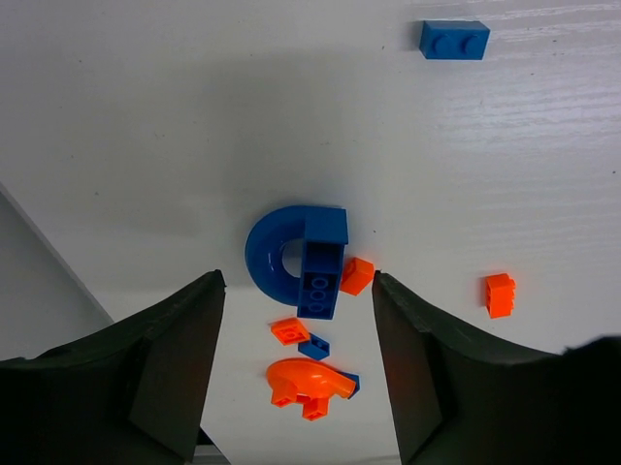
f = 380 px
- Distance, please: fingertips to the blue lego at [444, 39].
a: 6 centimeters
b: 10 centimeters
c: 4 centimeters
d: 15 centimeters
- b: 10 centimeters
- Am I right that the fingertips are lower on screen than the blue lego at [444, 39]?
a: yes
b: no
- a: yes
